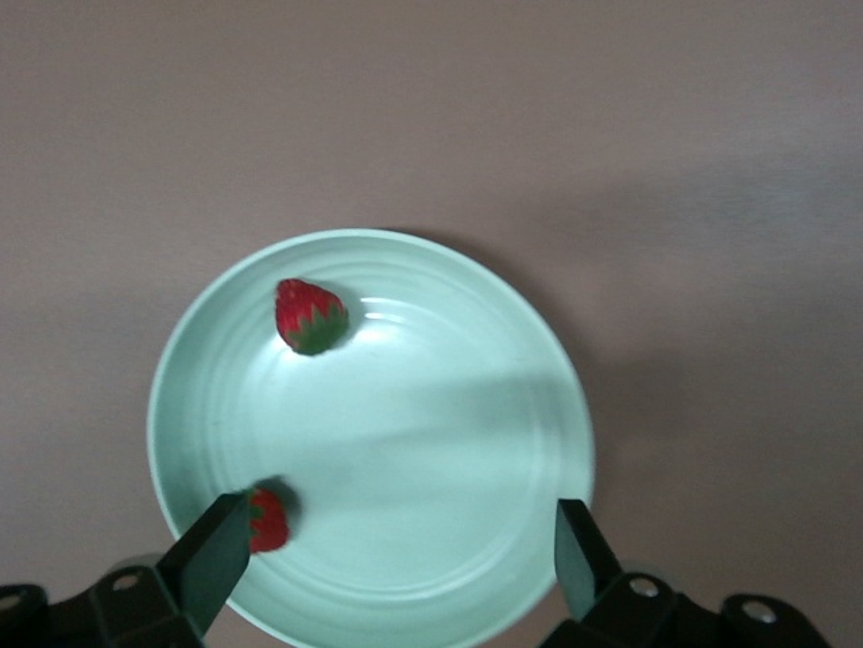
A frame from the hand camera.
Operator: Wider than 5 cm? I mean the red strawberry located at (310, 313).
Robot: nope
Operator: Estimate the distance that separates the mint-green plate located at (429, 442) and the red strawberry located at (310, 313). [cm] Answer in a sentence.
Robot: That's roughly 8 cm.
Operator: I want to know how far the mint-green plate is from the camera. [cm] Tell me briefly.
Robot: Depth: 25 cm.
